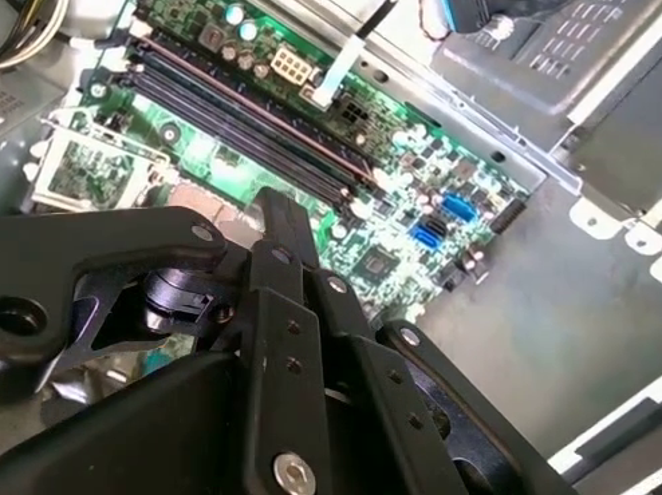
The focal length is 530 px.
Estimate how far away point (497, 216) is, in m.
0.311
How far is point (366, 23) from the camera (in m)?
0.260
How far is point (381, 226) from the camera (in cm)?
31.8
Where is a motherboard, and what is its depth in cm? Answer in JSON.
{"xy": [203, 114], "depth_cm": 28.2}
